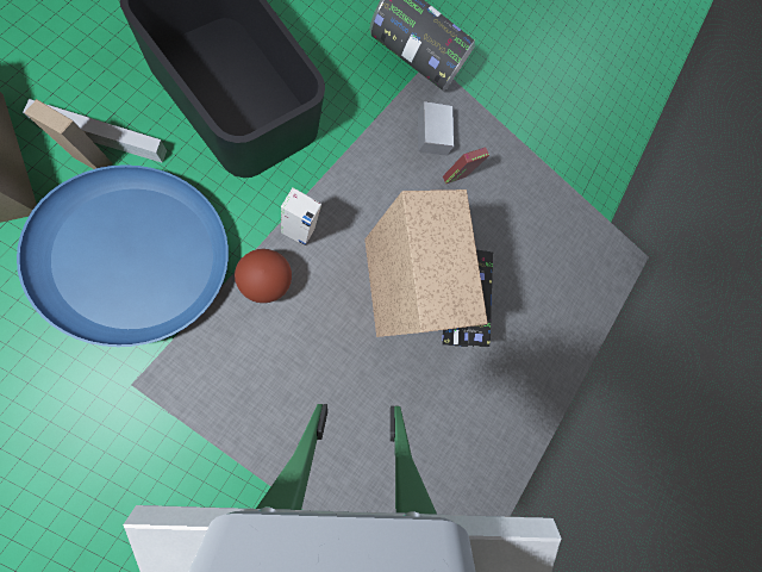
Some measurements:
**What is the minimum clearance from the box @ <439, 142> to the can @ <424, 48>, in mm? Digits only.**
24

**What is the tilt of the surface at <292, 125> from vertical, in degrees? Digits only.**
1

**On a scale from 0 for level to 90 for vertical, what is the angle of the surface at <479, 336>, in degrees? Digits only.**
0

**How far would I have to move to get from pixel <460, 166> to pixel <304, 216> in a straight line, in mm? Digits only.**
208

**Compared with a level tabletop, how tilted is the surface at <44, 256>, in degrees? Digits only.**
32

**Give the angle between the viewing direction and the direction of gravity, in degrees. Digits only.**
17

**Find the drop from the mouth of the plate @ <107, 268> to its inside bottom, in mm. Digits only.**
19

